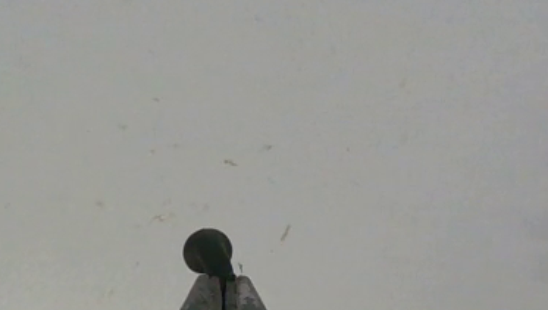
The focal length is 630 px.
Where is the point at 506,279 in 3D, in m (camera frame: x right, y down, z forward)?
(0.091, 0.049, 0.251)

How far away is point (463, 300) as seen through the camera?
0.254 metres

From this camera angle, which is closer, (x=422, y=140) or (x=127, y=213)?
(x=422, y=140)

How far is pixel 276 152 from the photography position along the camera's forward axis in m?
0.266

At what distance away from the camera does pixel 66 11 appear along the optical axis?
0.280 metres

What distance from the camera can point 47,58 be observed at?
0.926 ft

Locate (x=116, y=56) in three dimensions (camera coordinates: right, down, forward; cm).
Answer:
(-6.9, -4.3, 27.7)

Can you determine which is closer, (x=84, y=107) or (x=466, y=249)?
(x=466, y=249)

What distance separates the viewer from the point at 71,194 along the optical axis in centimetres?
28.1

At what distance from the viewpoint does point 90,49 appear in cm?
27.9

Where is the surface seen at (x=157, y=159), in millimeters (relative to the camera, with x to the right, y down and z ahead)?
(-51, 2, 274)

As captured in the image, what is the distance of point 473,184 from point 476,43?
0.054 meters

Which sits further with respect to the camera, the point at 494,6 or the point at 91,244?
the point at 91,244

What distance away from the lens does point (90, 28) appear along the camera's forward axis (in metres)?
0.279

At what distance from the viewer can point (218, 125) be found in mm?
269

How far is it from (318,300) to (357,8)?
12.0 cm

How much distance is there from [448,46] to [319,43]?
0.050m

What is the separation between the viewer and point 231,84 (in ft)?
0.881

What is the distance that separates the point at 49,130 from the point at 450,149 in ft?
0.568

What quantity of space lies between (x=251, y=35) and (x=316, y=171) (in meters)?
0.062

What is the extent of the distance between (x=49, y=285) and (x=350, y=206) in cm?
14.3
